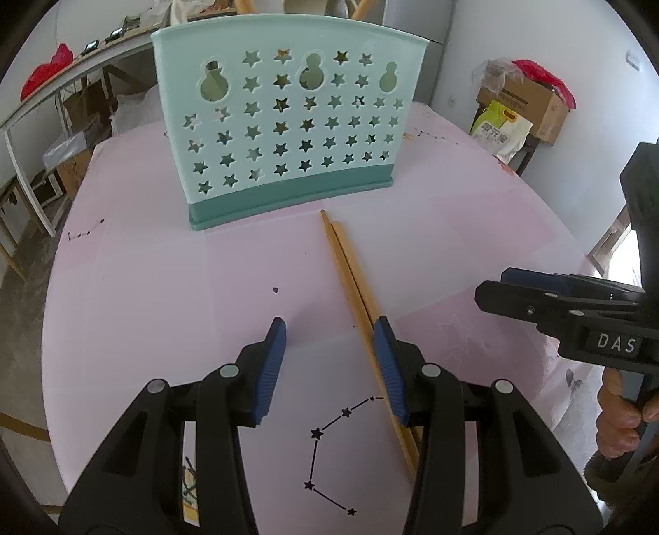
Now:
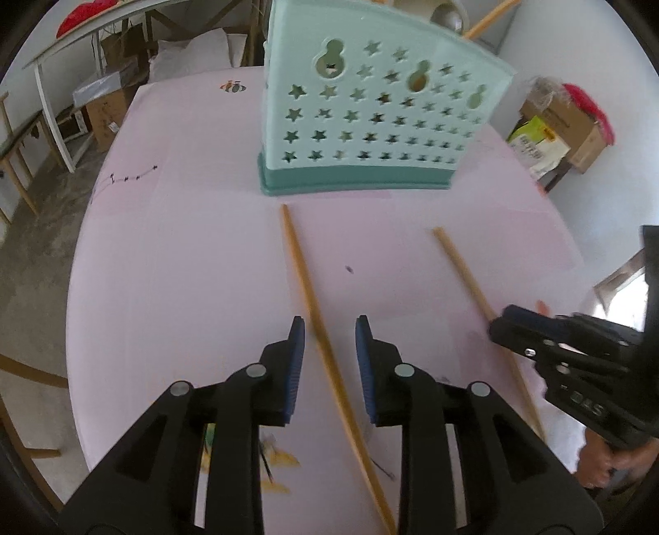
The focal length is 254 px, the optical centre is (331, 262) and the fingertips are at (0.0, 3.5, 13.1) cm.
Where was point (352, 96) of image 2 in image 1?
[246, 111]
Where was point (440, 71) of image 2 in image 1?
[334, 61]
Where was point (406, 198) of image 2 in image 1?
[343, 205]
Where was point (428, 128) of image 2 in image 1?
[344, 124]
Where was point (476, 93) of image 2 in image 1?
[386, 73]
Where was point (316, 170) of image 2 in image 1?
[236, 196]
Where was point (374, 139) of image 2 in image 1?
[286, 150]
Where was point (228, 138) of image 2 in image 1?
[167, 183]
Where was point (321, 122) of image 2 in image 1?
[224, 145]
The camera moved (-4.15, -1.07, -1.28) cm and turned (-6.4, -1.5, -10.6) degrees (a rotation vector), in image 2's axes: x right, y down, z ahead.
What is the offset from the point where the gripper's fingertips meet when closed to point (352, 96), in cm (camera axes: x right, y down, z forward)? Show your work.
Match in image 1: (246, 111)
Lens distortion: too large to triangulate
Depth ~ 13.0 cm
Right of the camera ~ 1.3 cm
Down from the camera ~ -10.1 cm
Offset = (right, down, depth) - fingertips = (1.3, -10.1, 13.0) - (0.0, 3.5, 13.1) = (1.3, -13.6, -0.1) cm
Would the fingertips close on that exact spot? no
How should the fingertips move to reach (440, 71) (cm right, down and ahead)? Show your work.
Match in image 1: (334, 61)
Lens distortion: too large to triangulate
Depth ~ 11.9 cm
Right of the camera ~ 7.1 cm
Down from the camera ~ -12.4 cm
Offset = (right, down, depth) - fingertips = (7.1, -12.4, 11.9) - (0.0, 3.5, 13.1) = (7.1, -15.9, -1.2) cm
Would the fingertips close on that exact spot? no
